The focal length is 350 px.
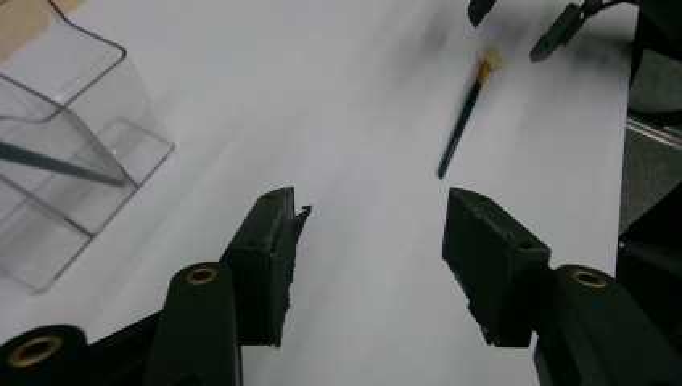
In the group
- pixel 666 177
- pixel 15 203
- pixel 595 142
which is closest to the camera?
pixel 15 203

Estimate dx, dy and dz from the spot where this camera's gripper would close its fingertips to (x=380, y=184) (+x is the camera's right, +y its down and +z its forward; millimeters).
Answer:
(20, -14, 151)

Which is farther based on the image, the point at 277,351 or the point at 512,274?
the point at 277,351

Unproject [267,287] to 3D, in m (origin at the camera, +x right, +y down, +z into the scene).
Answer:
(-0.015, 0.020, 0.073)

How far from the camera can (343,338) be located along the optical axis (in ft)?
0.692

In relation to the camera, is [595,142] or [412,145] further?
[595,142]

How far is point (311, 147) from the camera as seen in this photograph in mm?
274

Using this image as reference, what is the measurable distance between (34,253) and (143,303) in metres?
0.064

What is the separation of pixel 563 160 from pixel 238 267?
308 mm

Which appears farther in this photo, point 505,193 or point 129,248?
point 505,193

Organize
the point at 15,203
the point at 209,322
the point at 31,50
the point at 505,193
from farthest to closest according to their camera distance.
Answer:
the point at 505,193 → the point at 31,50 → the point at 15,203 → the point at 209,322

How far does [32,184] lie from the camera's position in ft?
0.556

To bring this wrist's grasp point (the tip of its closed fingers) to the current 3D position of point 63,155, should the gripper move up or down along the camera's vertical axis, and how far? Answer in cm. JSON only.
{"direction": "up", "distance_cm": 2.7}

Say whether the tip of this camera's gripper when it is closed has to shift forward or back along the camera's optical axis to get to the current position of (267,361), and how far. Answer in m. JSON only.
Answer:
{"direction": "forward", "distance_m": 0.088}

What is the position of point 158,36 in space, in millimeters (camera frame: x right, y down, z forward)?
(-167, -144, 317)

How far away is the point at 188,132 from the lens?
269mm

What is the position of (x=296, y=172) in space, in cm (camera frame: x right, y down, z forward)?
(-3.3, -1.5, 26.1)

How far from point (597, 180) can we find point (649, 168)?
126.3 cm

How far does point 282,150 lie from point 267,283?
0.676 feet

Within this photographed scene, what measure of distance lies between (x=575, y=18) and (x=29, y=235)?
1.168 ft

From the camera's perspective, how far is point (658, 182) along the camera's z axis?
3.879ft

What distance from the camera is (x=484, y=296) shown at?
79 millimetres

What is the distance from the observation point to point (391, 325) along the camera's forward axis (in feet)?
0.711

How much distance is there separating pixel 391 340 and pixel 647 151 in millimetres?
1504

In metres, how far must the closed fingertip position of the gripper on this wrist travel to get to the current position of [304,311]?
0.126

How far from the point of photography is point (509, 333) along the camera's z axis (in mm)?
74

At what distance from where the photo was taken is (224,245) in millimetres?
230
